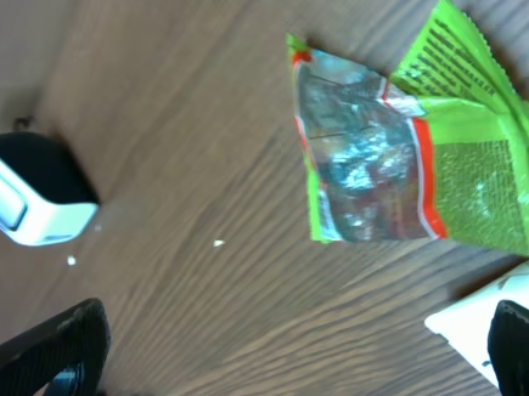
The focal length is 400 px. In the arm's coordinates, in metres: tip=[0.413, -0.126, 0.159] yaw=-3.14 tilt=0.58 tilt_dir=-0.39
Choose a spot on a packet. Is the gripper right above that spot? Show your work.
Packet: at (431, 148)
Going straight down, the gripper lands at: (436, 191)
Gap right in the image ≈ -0.005 m
Gap up in the image ≈ 0.022 m
Image right, in the arm's axes = (cos(yaw), sin(yaw)) = (cos(-3.14), sin(-3.14)) = (-1.000, -0.002)
Image up, in the arm's axes = (-sin(yaw), cos(yaw)) = (0.002, -1.000)
Move = gap right × image right + gap up × image up = -0.005 × (-1.000, -0.002) + 0.022 × (0.002, -1.000) = (0.005, -0.022) m
Target = tip + move = (0.413, -0.126) + (0.005, -0.022) = (0.418, -0.148) m
Distance to move = √(0.005² + (-0.022)²) = 0.023 m
Lined up (within 0.02 m)? 0.023 ≥ 0.02, so no
